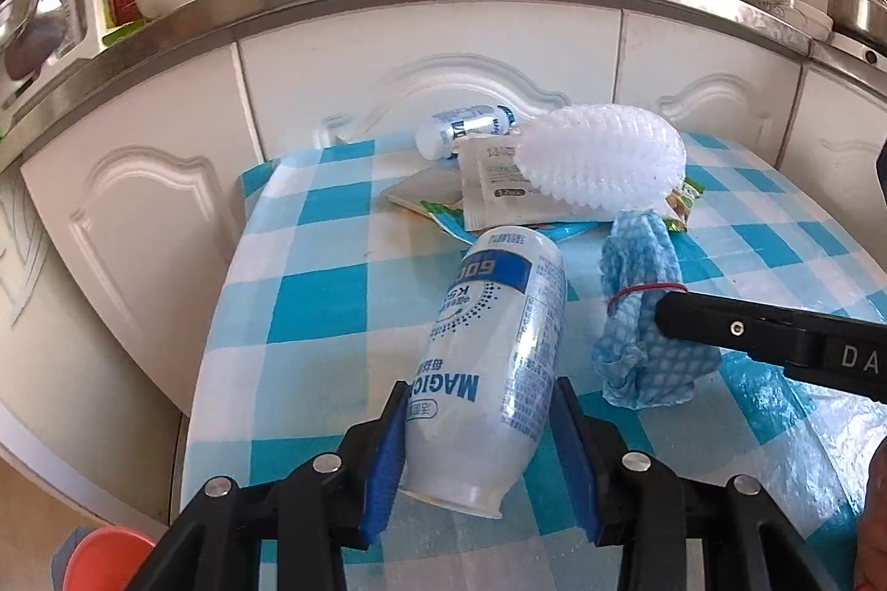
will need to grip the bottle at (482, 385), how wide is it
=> 3.8cm
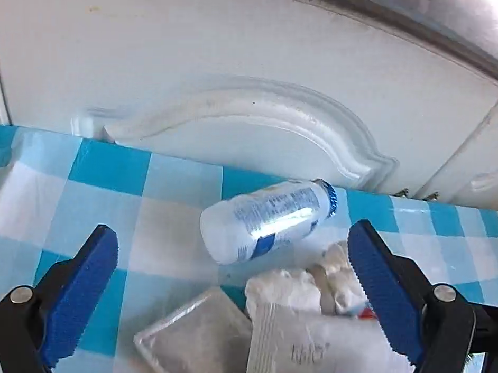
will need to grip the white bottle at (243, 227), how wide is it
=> 3.7cm
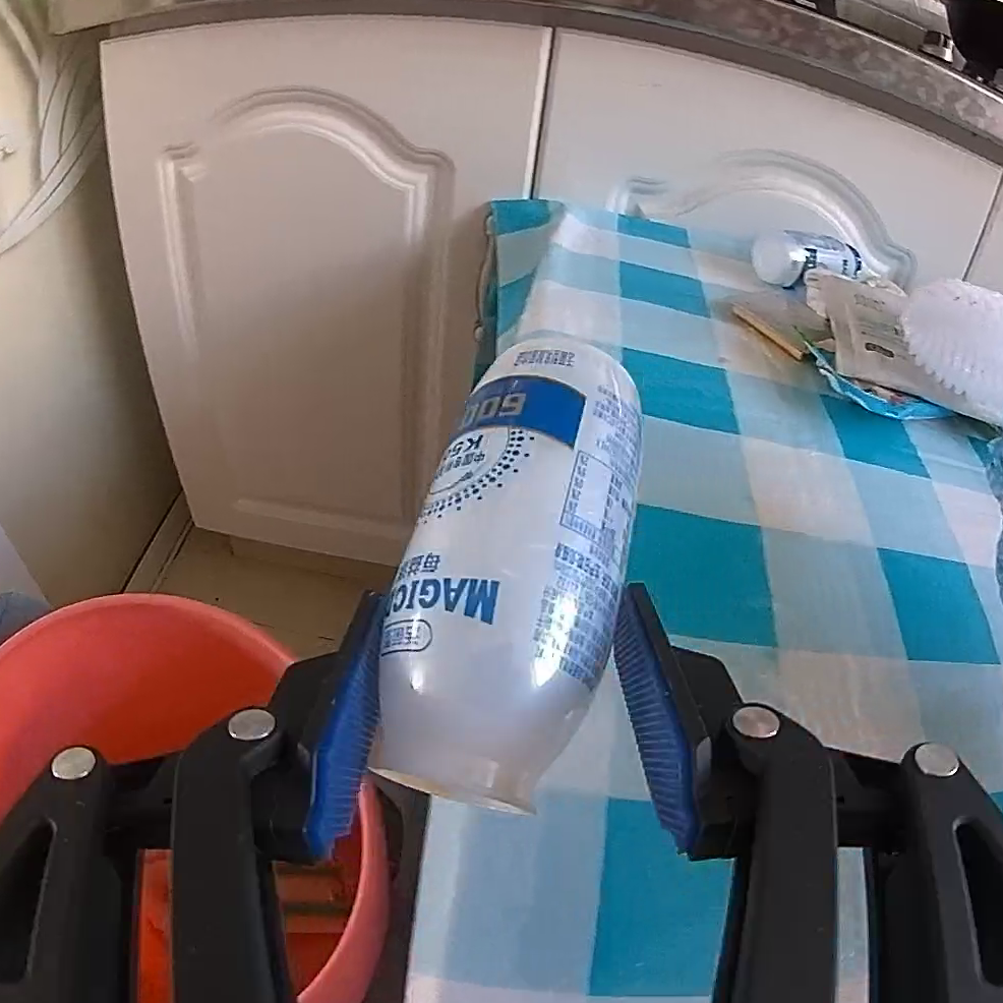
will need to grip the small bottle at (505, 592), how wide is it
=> 3.8cm
